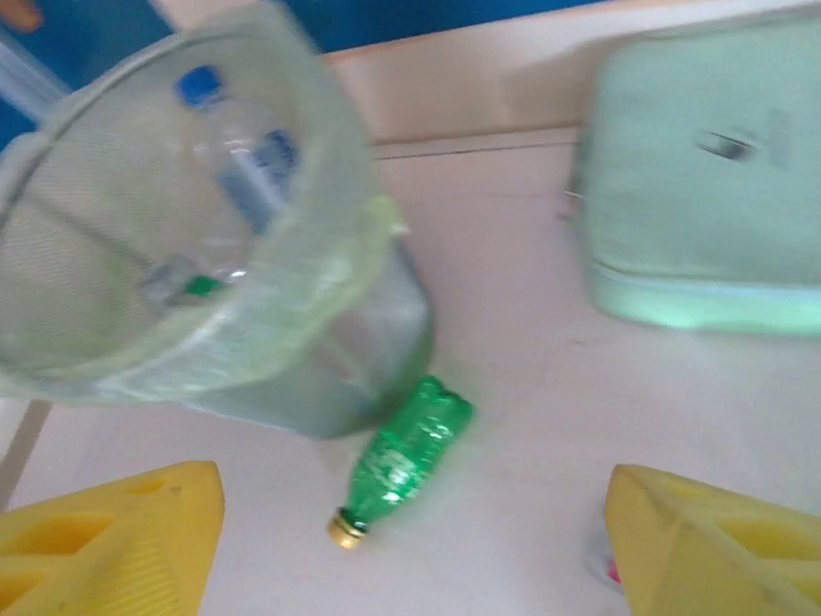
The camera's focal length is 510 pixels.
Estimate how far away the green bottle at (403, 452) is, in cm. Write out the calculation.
Actual size ~ 15.9 cm
Opposite edges: (337, 543), (449, 391)
Size in the image = sqrt((449 - 337)**2 + (543 - 391)**2) = 189 px
Distance from the camera = focal length * actual size / size in the image = 510 * 15.9 / 189 = 42.9 cm
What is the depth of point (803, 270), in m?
0.335
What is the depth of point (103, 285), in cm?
40.6
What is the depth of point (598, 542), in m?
0.389
